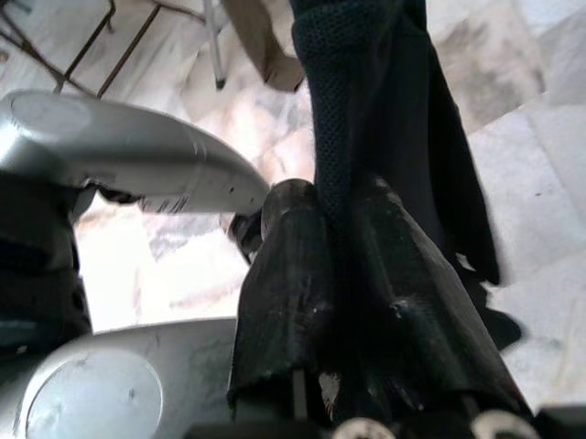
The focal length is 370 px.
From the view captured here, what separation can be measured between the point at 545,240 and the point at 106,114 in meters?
0.732

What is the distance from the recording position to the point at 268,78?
41.75 inches

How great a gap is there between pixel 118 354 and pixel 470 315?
0.533 feet

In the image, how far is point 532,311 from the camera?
0.647 metres

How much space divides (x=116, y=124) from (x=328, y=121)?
268 mm

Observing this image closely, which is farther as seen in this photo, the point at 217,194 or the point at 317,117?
the point at 217,194

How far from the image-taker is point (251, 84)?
1.078 meters

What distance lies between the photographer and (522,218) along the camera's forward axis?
2.317 feet

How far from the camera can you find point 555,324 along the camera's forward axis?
0.629 meters

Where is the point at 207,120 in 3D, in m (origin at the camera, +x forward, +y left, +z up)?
(1.083, 0.248, 0.282)

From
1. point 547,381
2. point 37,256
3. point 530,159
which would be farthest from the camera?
point 530,159

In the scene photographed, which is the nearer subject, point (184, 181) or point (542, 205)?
point (184, 181)

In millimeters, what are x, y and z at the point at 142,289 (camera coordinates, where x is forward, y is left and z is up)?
(976, 394, -189)

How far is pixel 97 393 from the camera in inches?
6.48

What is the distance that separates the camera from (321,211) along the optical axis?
7.0cm

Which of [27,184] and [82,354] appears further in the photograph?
[27,184]

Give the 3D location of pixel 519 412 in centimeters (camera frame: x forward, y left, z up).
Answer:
(6.2, -3.8, -3.3)

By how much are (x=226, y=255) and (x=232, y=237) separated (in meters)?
0.430

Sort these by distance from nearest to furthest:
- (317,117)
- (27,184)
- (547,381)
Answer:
1. (317,117)
2. (27,184)
3. (547,381)

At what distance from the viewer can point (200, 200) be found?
378mm

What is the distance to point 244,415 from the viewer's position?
0.070 m

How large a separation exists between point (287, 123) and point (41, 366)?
86.7 centimetres

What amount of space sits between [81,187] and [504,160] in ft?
2.515
